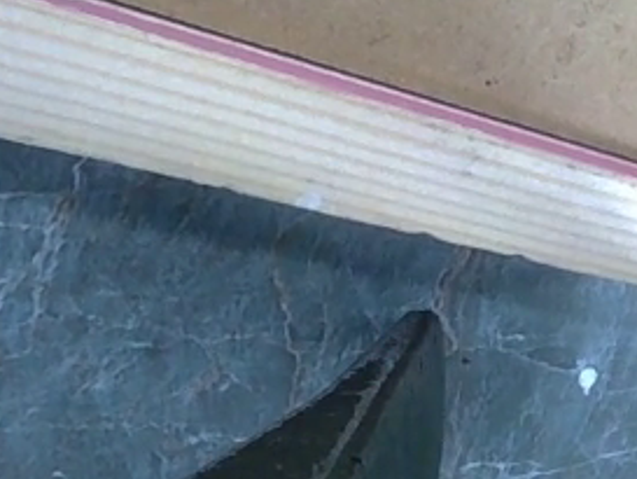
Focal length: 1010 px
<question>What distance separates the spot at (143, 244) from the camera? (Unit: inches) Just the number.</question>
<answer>5.7</answer>
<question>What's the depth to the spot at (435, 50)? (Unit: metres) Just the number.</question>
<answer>0.129</answer>
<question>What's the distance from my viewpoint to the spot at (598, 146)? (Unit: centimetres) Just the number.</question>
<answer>13.8</answer>
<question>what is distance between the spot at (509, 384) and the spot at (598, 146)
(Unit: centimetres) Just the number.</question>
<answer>4.6</answer>
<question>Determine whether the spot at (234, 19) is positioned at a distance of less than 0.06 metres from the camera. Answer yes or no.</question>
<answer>no</answer>
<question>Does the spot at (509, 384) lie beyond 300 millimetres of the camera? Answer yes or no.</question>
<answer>no</answer>
